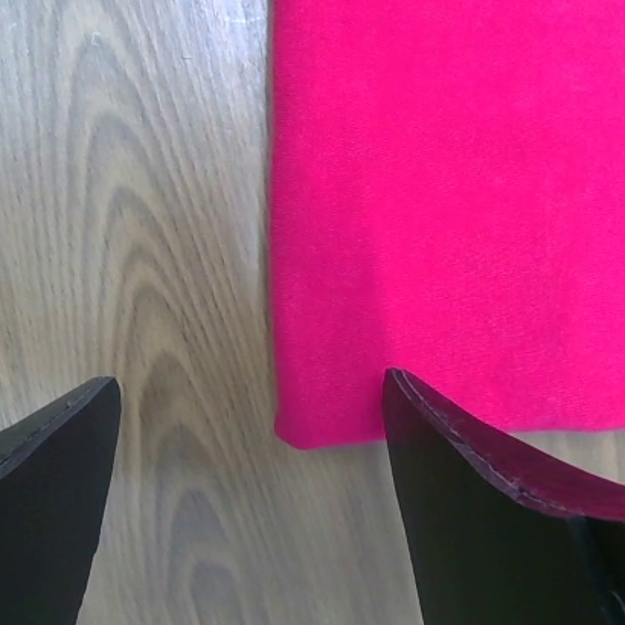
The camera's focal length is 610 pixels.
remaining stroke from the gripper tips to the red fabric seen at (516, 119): 61 mm.
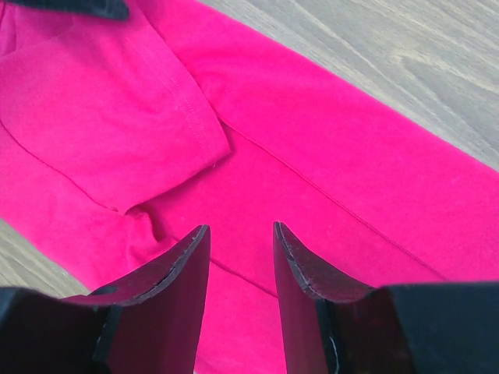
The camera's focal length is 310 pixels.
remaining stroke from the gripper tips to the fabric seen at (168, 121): 126 mm.
